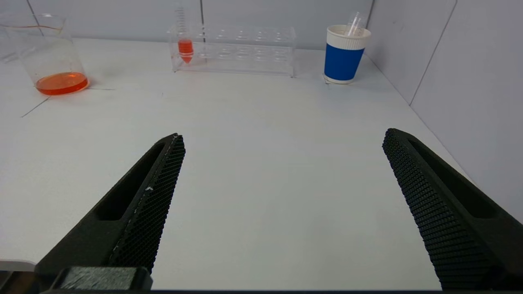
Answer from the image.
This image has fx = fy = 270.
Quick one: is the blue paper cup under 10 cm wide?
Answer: Yes
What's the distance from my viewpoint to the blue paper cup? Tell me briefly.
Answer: From the viewpoint of this photo, the blue paper cup is 45.6 cm away.
